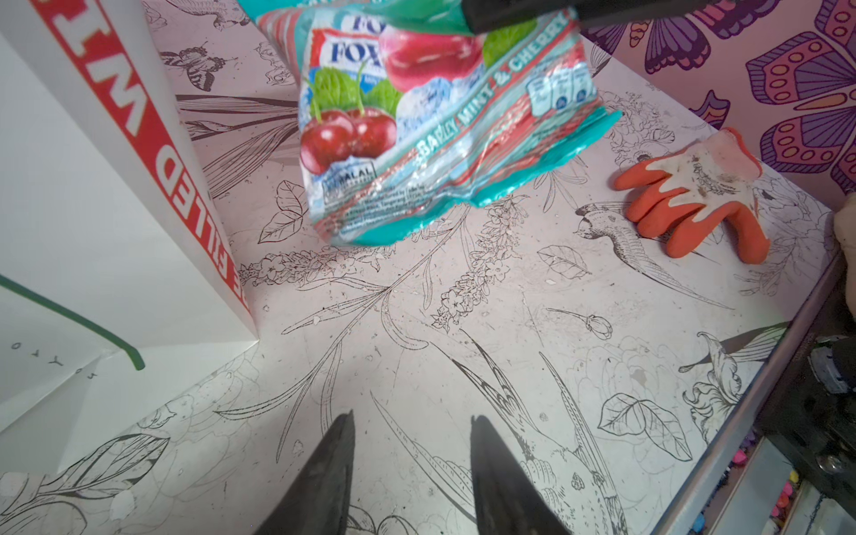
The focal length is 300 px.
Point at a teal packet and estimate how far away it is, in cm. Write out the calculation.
Pixel: (435, 119)
Opposite edges: (299, 127), (579, 36)
Apparent span = sqrt((579 - 299)^2 + (127 - 36)^2) = 294 px
Actual span ≈ 9.8 cm
Distance from the camera = focal length * actual span / apparent span = 300 * 9.8 / 294 = 10.0 cm
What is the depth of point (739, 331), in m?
0.27
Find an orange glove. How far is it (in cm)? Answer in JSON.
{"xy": [697, 181], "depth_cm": 33.1}
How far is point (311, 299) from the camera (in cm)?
22.6
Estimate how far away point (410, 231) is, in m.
0.11
